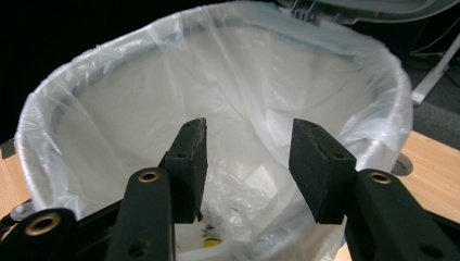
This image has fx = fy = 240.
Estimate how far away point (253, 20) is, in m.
0.20
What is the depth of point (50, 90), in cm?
14.8
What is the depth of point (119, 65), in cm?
18.7
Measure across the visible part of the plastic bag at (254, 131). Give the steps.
Real span ~ 21.6 cm
Edges: (17, 131), (409, 131)
Apparent span = 409 - 17 = 392 px
